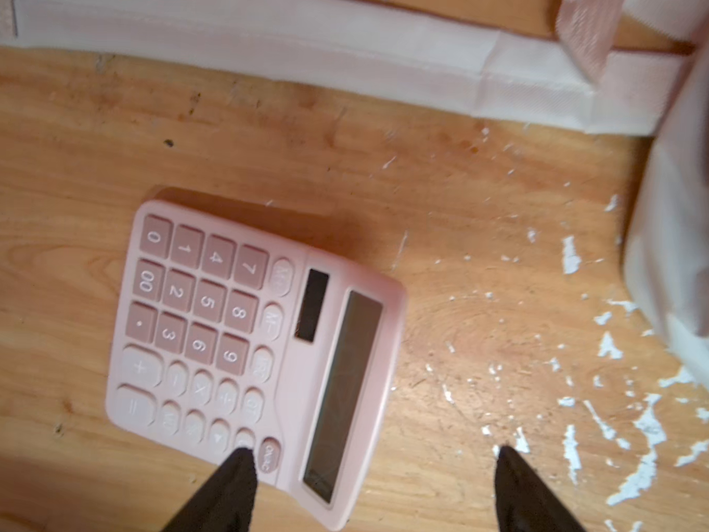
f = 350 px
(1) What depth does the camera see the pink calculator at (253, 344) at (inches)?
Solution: 7.0in.
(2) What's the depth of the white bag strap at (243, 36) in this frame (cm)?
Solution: 17.9cm.
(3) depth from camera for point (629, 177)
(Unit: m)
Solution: 0.180m.
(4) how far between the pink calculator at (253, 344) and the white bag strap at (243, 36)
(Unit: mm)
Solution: 144mm.
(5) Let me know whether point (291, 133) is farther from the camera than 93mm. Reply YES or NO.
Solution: YES.
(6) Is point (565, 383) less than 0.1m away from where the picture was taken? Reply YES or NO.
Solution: NO.
